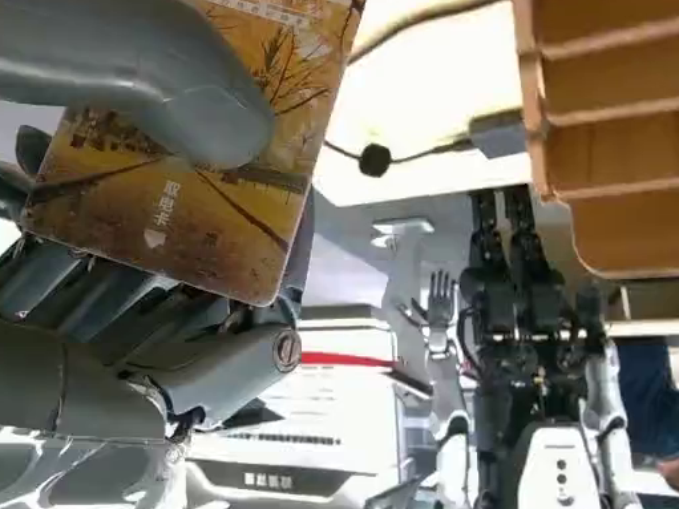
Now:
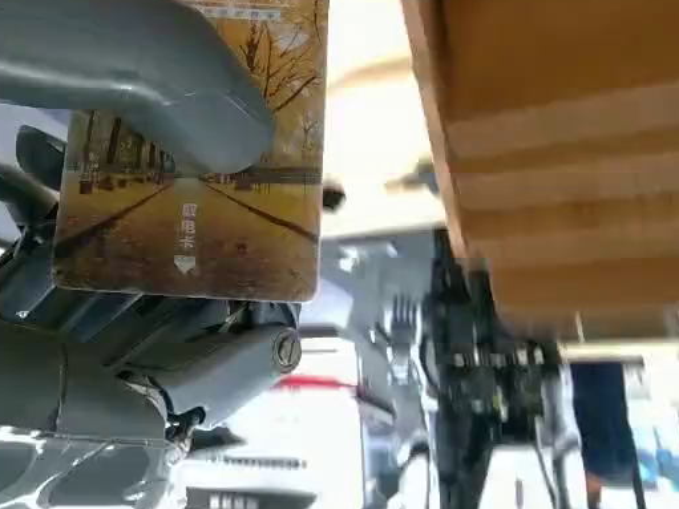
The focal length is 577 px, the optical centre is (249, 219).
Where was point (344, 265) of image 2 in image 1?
[379, 243]
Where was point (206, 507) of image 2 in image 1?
[241, 483]
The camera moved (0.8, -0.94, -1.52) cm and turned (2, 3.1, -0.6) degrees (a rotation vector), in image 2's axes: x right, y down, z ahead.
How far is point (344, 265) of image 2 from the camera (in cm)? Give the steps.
Match in image 1: (379, 243)
Lens distortion: small
Without the rotation = (379, 243) rotated by (-2, -3.1, 0.6) degrees = (346, 264)
Parallax in x = 346 - 344 = 2 px, too small to triangulate
Depth by eye ≈ 403.1 cm
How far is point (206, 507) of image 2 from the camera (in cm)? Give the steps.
Match in image 1: (241, 483)
Lens distortion: small
Without the rotation = (241, 483) rotated by (-2, -3.1, 0.6) degrees = (206, 508)
Parallax in y = 508 - 507 = 1 px, too small to triangulate
Depth by eye ≈ 778.3 cm
